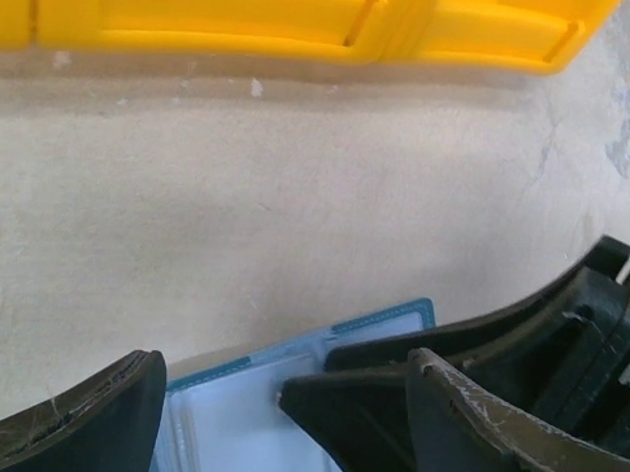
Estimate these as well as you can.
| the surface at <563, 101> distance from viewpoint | 336 millimetres |
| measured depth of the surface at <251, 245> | 222 millimetres |
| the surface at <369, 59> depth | 213 millimetres |
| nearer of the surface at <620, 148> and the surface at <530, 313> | the surface at <530, 313> |
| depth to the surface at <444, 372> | 120 millimetres |
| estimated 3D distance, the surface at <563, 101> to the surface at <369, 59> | 178 millimetres |
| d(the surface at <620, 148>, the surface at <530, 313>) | 237 millimetres |
